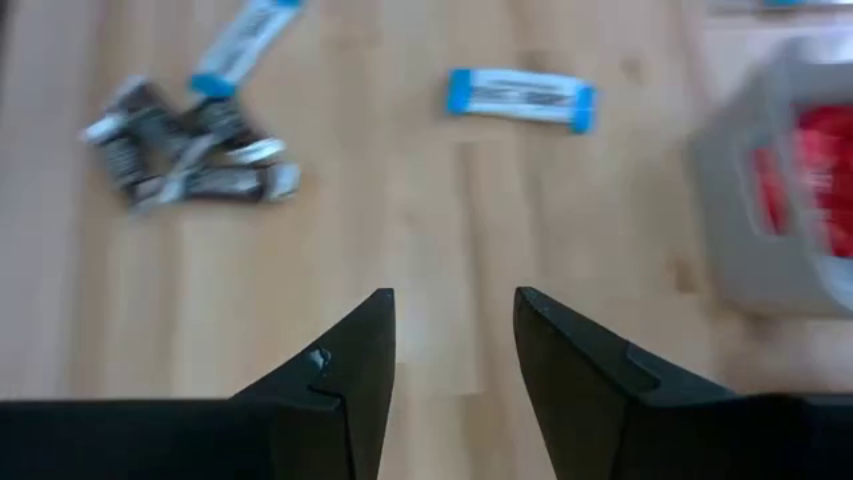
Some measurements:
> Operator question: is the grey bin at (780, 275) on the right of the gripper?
Yes
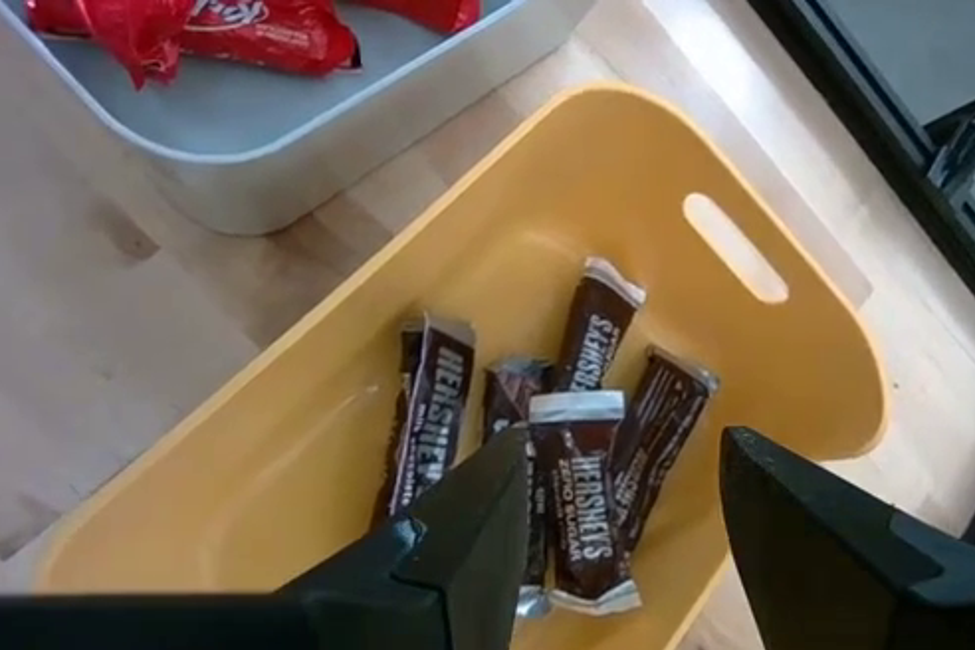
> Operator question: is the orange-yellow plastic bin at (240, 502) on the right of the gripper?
No
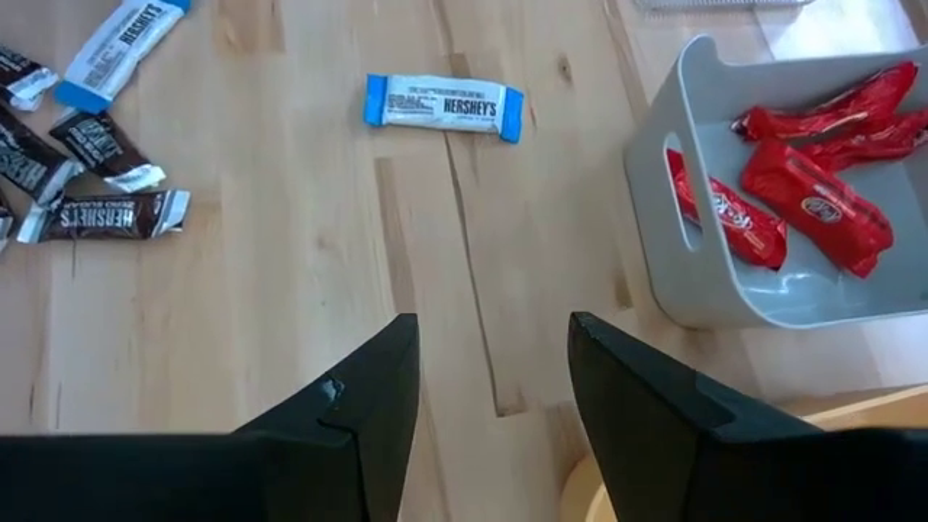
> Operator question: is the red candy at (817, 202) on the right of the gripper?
Yes
